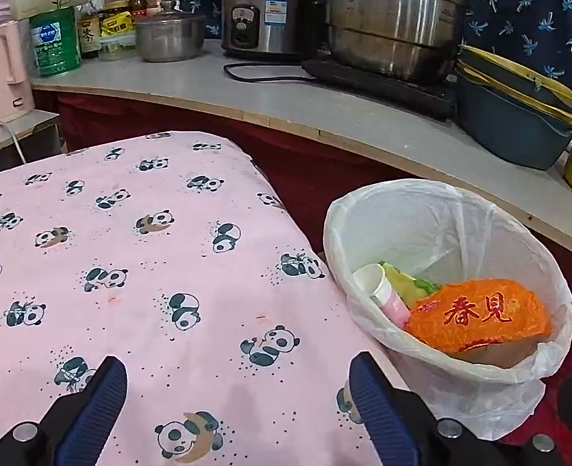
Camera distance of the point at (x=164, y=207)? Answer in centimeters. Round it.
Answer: around 33 centimeters
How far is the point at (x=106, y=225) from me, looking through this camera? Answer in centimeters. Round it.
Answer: around 30 centimeters
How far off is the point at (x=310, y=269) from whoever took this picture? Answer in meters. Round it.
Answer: around 0.27 meters
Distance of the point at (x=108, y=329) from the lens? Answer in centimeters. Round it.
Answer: around 21 centimeters
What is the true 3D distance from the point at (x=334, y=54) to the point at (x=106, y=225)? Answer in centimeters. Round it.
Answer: around 54 centimeters
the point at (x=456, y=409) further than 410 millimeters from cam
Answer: no
